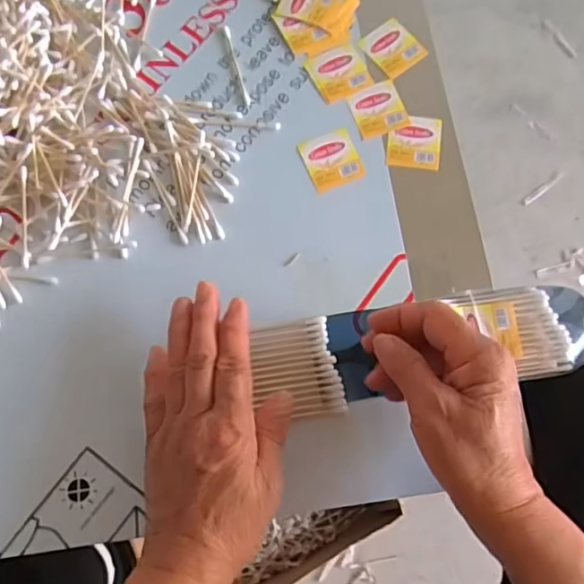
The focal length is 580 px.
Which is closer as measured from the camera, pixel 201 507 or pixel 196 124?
pixel 201 507

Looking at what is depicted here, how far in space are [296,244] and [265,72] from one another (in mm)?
145

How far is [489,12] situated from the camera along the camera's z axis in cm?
98.7

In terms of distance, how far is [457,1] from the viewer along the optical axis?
98.4 cm

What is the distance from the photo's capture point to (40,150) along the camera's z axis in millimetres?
408

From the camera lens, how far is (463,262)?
408 mm

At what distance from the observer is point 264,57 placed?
45.4 cm

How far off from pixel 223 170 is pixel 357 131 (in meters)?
0.105

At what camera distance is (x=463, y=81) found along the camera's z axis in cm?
96.0

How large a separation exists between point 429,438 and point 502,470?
0.038 metres

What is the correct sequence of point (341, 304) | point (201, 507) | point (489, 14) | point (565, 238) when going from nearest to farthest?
point (201, 507), point (341, 304), point (565, 238), point (489, 14)

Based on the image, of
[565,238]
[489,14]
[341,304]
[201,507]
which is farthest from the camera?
[489,14]

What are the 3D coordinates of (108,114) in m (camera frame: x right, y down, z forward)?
(-0.138, -0.134, 0.436)

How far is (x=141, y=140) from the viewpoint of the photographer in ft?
1.368

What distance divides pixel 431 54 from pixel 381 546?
0.611 meters

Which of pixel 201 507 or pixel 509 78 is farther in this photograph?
pixel 509 78

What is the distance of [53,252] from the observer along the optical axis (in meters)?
0.404

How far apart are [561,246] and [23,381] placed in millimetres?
779

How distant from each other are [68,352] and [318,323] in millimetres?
174

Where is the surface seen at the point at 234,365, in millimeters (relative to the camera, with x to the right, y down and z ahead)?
(-34, 43, 336)

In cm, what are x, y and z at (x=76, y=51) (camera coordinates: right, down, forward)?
(-16.4, -18.3, 44.0)

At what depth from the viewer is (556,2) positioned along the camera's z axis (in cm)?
102.5

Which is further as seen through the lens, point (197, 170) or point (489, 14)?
point (489, 14)
